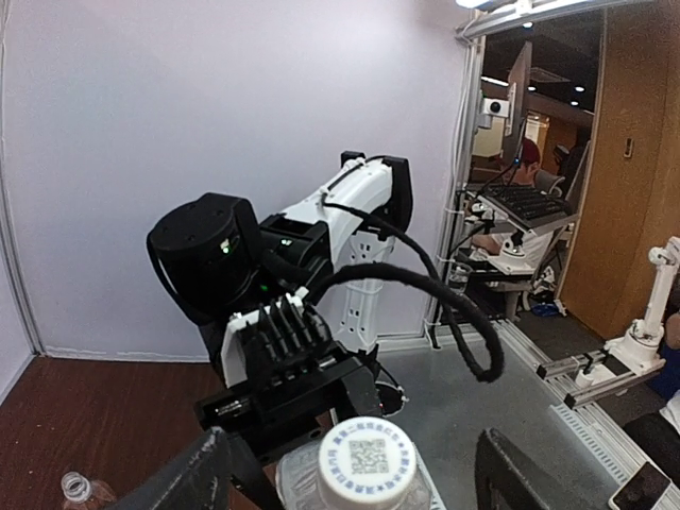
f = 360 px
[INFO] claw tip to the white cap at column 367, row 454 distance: 0.6 cm
